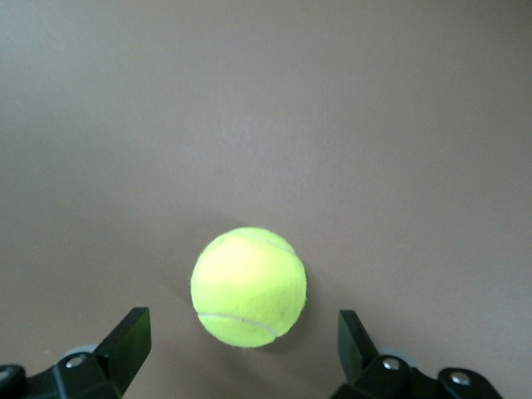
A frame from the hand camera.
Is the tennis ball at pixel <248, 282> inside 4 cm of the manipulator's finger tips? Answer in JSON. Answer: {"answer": true}
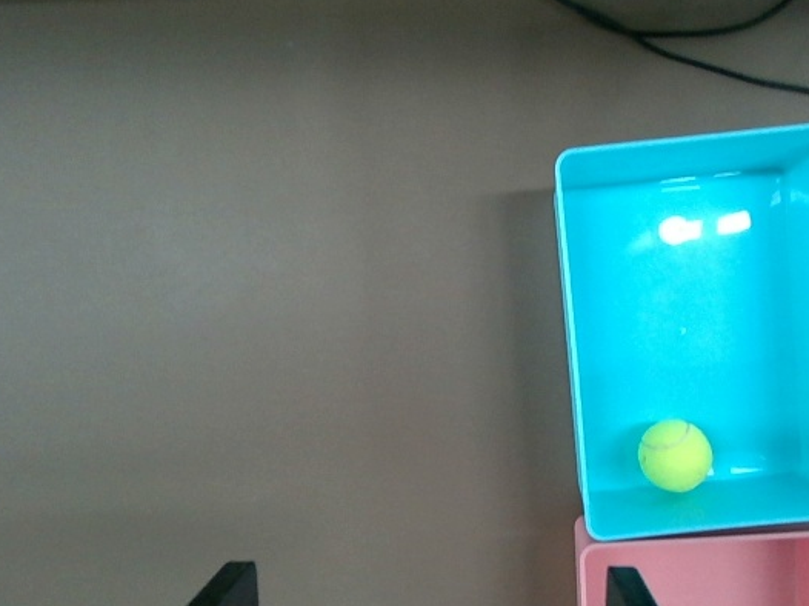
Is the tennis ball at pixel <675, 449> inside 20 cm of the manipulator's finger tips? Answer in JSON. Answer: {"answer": false}
